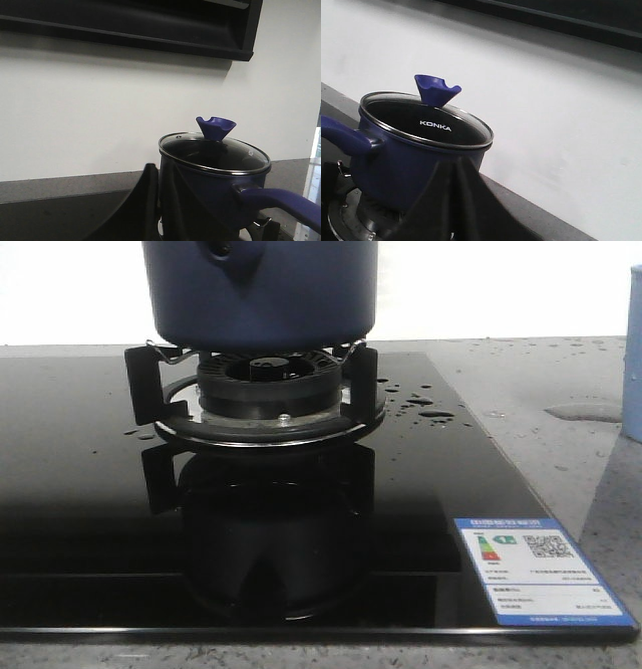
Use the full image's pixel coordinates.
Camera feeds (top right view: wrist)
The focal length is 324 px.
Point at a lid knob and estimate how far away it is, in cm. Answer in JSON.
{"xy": [435, 90], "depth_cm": 35.4}
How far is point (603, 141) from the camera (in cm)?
53.9
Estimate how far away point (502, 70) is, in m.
0.638
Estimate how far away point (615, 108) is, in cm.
52.7
